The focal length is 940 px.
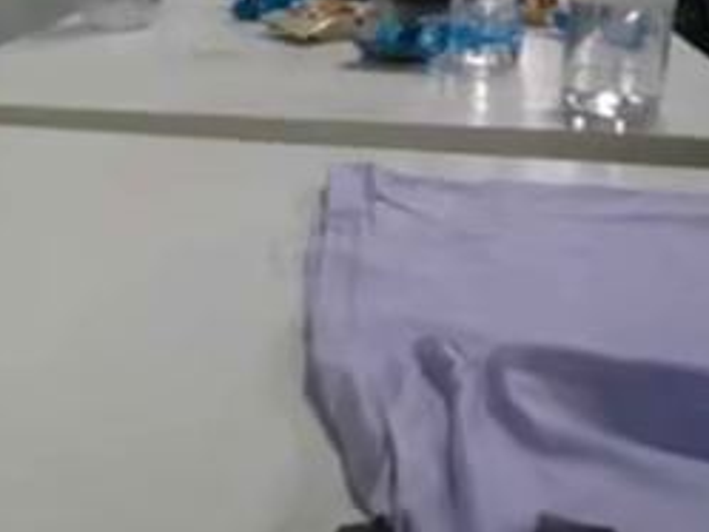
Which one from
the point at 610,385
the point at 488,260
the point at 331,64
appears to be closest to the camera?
the point at 610,385

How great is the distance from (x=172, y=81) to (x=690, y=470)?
0.494m

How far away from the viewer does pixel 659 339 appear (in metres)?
0.320

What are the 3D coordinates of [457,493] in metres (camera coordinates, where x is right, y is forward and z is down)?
(0.029, 0.256, 0.063)

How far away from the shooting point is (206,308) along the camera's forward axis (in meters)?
0.346

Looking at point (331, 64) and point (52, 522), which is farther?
point (331, 64)

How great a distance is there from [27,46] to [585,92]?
1.448ft

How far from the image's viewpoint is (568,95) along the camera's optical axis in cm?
62.3

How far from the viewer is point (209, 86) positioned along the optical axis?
660 millimetres

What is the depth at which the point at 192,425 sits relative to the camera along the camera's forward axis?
0.276 metres

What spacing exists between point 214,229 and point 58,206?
0.077 metres

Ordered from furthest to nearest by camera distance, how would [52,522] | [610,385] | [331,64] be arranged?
[331,64]
[610,385]
[52,522]

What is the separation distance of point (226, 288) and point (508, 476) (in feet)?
0.477

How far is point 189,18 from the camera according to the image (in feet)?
2.985

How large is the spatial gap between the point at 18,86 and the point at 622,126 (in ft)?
1.294

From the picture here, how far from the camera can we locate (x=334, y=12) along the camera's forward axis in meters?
0.837

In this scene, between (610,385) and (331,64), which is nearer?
(610,385)

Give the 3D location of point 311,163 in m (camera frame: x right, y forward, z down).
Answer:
(-0.021, 0.500, -0.053)

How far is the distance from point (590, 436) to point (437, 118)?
1.149 ft

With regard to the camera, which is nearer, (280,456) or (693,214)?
(280,456)

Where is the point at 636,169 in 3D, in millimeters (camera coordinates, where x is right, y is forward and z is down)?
(155, 509, -53)

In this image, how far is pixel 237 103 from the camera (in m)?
0.612

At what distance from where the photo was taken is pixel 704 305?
13.84 inches
